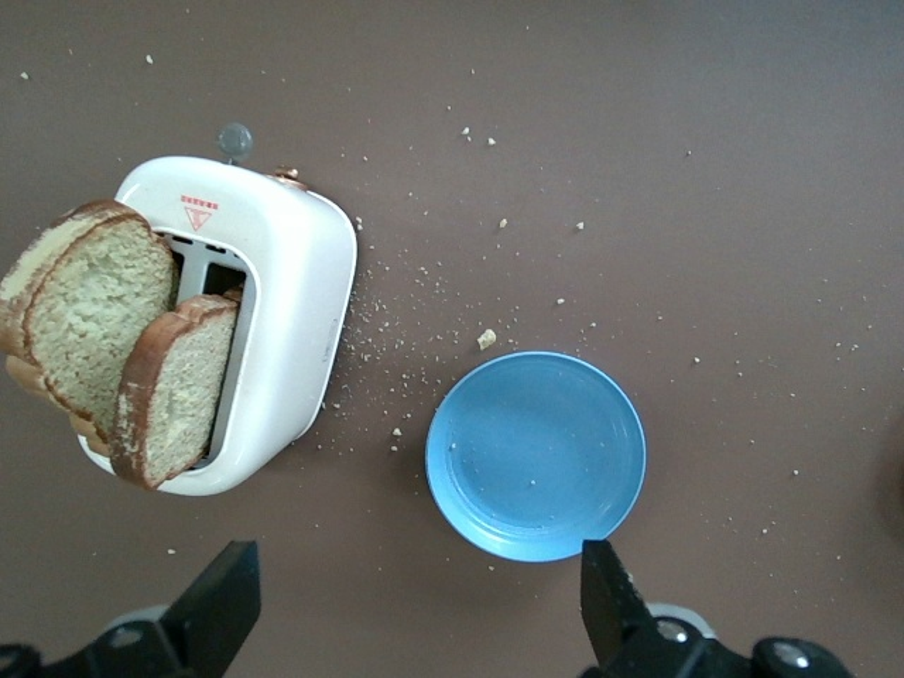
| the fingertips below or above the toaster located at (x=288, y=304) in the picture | below |
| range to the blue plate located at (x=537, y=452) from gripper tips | 14in |
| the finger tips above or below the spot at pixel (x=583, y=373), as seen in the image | below |
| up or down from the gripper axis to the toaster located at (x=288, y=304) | up |
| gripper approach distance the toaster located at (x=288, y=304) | 8in |
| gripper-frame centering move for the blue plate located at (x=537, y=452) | 3in to the right, then 3in down |
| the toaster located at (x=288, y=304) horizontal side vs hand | left |
